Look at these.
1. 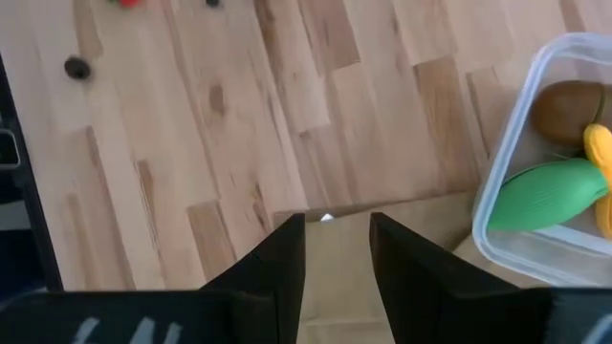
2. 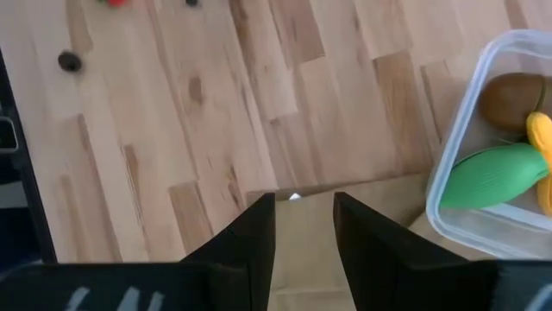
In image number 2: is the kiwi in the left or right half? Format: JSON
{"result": "right"}
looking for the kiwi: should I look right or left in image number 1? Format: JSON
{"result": "right"}
